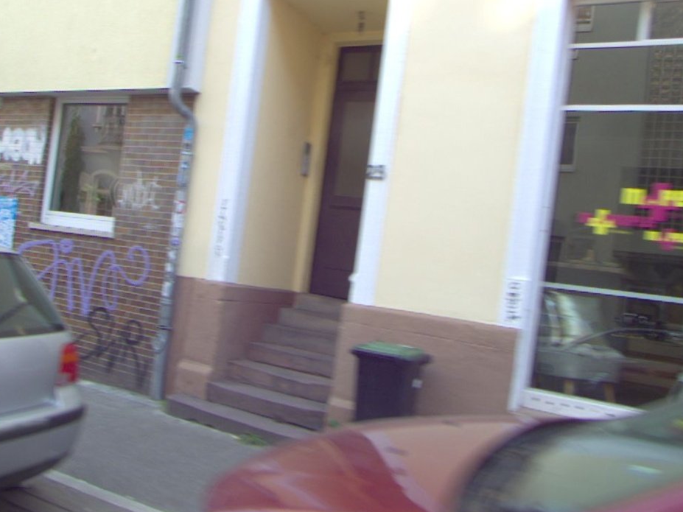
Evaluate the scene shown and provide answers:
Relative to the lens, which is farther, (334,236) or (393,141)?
(334,236)

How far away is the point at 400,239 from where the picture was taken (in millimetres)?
5772

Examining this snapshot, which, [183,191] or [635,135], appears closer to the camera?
[183,191]

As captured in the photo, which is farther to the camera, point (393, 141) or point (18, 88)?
point (18, 88)

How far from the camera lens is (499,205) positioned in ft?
17.9

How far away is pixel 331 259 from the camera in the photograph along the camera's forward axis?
7.60 meters

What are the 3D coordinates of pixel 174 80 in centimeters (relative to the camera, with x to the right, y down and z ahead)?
(-153, -154, 656)

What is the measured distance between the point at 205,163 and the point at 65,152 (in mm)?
2353

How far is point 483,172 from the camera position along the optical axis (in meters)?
5.52

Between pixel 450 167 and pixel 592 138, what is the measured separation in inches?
197

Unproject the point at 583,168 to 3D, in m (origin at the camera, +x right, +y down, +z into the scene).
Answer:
(3.18, -1.12, 9.92)

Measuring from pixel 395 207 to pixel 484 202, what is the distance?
0.71 m

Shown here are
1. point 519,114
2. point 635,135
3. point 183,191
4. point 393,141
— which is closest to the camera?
point 519,114

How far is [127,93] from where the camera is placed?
7.12m

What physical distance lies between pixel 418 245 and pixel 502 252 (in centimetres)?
64

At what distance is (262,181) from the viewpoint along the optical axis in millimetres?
6850

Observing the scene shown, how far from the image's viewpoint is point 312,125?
7.58 meters

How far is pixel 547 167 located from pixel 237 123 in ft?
9.08

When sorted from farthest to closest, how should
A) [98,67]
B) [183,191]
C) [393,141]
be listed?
[98,67] > [183,191] > [393,141]

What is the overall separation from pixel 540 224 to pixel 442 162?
864 millimetres

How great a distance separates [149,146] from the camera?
6960mm

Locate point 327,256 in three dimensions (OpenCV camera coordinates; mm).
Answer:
(-154, 6, 7626)

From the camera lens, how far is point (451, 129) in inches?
223
